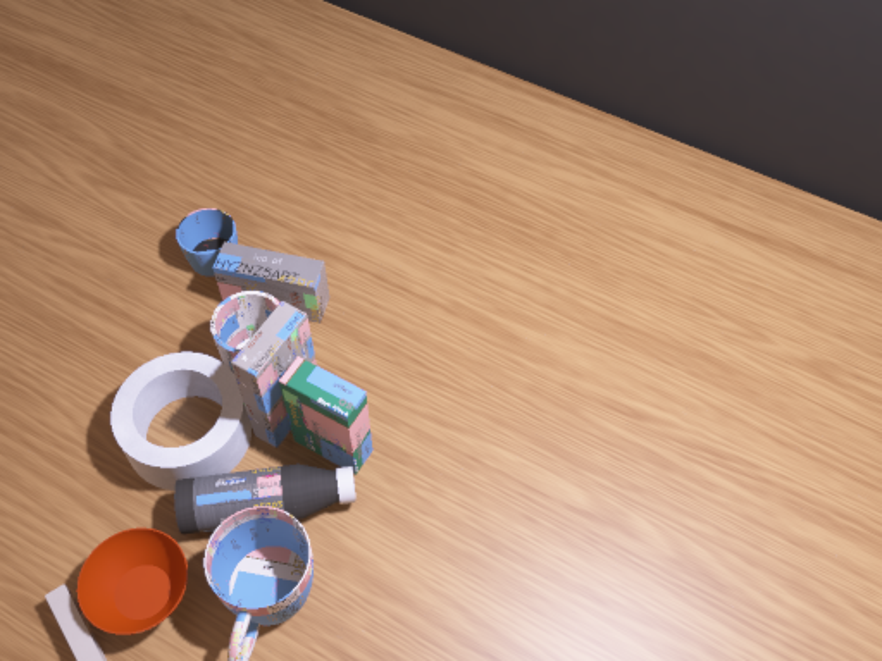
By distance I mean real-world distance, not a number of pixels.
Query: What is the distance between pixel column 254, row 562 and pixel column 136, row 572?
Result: 10 centimetres
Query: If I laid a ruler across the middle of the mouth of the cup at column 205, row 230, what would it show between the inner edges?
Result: 5 centimetres
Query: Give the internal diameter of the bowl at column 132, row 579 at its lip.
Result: 8 centimetres
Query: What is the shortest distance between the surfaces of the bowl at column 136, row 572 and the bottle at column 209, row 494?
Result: 1 centimetre
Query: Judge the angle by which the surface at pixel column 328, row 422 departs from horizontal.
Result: 90°
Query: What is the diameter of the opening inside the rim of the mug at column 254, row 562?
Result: 8 centimetres
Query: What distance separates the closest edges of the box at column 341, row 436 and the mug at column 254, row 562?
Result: 8 centimetres
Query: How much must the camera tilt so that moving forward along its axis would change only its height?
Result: 33°
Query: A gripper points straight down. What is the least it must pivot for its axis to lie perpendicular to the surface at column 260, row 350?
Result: 1°
